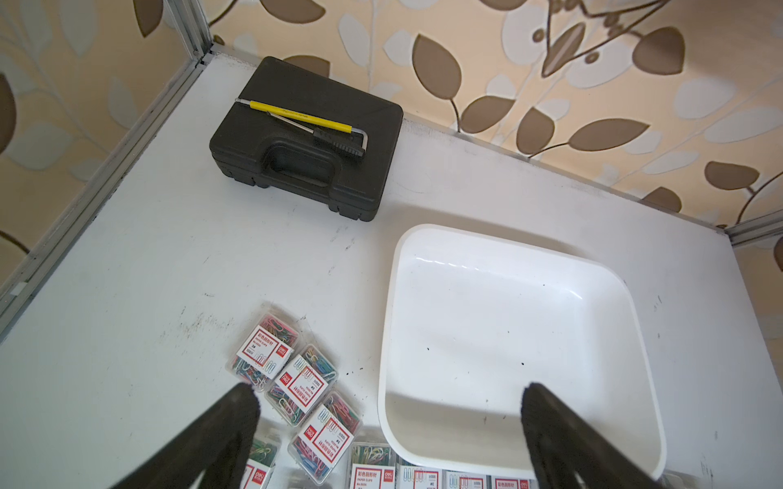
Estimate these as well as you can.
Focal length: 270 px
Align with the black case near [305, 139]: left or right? Left.
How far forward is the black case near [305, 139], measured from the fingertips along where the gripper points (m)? Approximately 0.334 m.
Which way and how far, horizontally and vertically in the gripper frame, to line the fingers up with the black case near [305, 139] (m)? Left by 0.117 m, up by 0.038 m.
